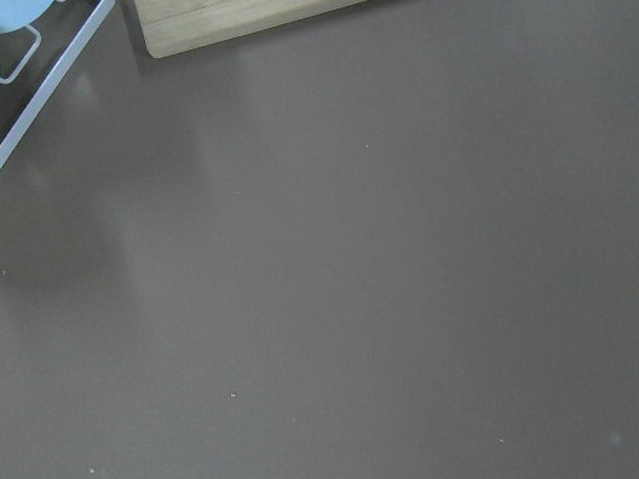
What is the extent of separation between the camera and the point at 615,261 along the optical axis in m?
0.398

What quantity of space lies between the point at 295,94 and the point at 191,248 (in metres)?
0.135

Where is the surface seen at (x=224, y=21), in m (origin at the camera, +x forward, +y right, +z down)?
(0.402, -0.068, -0.156)

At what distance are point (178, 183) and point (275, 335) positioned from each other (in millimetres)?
130

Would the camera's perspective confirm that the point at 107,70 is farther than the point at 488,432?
Yes

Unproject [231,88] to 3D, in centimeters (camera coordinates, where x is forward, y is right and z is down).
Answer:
(41.4, -6.5, -11.1)

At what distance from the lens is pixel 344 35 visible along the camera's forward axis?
416 millimetres

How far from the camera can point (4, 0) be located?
31.5 centimetres

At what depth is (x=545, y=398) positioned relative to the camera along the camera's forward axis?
1.281 ft

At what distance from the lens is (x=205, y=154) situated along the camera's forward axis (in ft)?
1.345

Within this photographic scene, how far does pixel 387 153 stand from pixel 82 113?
0.742 ft

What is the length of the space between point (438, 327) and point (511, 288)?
0.191 feet

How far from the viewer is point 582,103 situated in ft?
1.341

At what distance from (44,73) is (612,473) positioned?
49.6 cm

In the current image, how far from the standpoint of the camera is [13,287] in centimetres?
40.4

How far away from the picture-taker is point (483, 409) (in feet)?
1.281

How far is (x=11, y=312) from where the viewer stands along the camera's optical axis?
1.320ft

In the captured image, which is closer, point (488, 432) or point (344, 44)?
point (488, 432)

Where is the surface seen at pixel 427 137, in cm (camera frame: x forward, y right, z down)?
(40.8, 7.9, -7.4)

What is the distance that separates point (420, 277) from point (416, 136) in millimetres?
103

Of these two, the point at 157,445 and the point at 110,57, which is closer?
the point at 157,445
